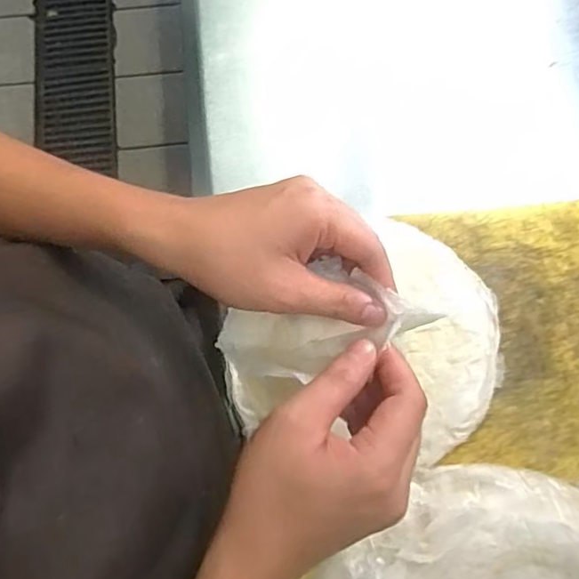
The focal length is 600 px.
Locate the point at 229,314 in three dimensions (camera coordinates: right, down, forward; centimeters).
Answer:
(-4.1, 1.5, 40.5)

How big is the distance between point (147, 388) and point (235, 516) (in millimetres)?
80

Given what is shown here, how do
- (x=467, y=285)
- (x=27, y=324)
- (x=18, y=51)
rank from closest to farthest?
(x=27, y=324) < (x=467, y=285) < (x=18, y=51)

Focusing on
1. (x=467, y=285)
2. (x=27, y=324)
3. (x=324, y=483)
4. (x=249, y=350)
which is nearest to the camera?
(x=27, y=324)

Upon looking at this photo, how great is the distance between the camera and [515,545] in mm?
446

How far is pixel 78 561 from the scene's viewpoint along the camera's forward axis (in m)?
0.247

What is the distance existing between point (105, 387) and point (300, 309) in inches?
4.41

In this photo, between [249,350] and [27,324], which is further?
[249,350]

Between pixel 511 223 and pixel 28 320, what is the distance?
427 millimetres

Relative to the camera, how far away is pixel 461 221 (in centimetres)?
53.8

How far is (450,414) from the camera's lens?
0.494 metres

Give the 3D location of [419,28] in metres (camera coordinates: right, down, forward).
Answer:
(0.134, -0.271, 0.586)

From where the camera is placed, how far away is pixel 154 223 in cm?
32.9

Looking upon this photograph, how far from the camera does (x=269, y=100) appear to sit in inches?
22.29

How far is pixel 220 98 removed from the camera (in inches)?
22.43

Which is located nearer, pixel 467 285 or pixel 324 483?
pixel 324 483

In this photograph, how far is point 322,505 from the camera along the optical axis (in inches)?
12.18

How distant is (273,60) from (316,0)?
0.277ft

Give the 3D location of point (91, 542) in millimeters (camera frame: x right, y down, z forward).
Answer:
(-80, 100, 254)

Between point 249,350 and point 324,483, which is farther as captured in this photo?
point 249,350

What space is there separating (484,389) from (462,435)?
4.1 cm

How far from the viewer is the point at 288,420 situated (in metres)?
0.324

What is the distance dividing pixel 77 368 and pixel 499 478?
33.7 cm
